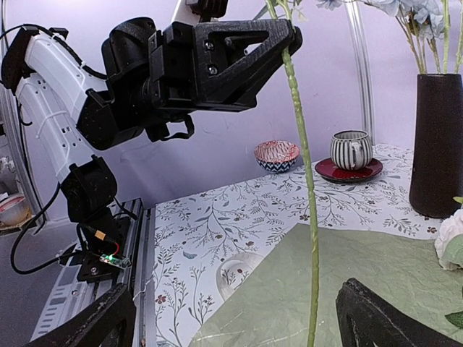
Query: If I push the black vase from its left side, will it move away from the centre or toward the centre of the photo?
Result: away from the centre
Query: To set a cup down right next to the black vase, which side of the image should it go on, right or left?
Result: right
